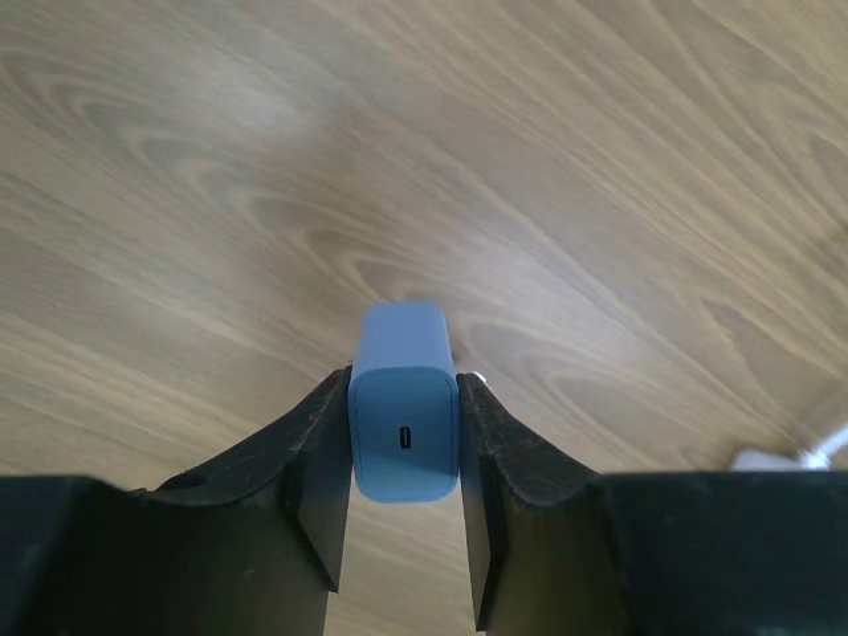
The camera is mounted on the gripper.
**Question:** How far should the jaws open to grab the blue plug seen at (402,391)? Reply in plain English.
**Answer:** 26 millimeters, roughly.

